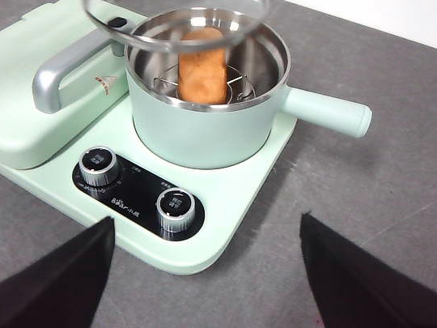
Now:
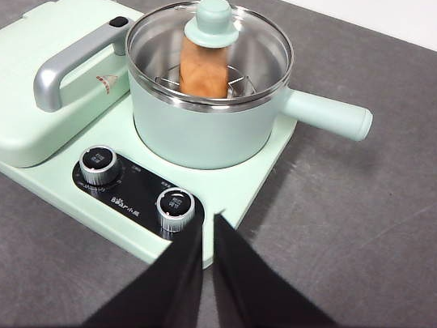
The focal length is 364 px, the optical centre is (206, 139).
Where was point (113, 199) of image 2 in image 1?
[113, 200]
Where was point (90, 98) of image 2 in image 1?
[89, 99]
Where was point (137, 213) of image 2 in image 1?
[137, 214]
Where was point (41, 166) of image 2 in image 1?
[41, 168]
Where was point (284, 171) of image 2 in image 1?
[284, 170]
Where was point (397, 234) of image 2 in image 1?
[398, 232]
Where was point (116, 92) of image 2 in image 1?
[115, 93]
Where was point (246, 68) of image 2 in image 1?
[245, 67]
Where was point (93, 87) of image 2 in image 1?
[92, 88]
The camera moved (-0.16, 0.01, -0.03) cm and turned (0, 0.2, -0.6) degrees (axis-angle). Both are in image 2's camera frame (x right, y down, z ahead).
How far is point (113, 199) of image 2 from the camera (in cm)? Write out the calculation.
Same point in image 1: (113, 200)
Lens distortion: small
Corrected for the turn = (113, 200) rotated by (0, -0.2, 0.6) degrees = (111, 199)
Disparity in x = 111 - 113 = -2 px, too small to triangulate
Depth: about 32.6 cm
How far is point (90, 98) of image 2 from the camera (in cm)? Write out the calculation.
Same point in image 1: (89, 99)
Lens distortion: small
Corrected for the turn = (89, 99) rotated by (0, -0.2, 0.6) degrees = (88, 98)
Disparity in x = 88 - 90 = -2 px, too small to triangulate
Depth: about 37.2 cm
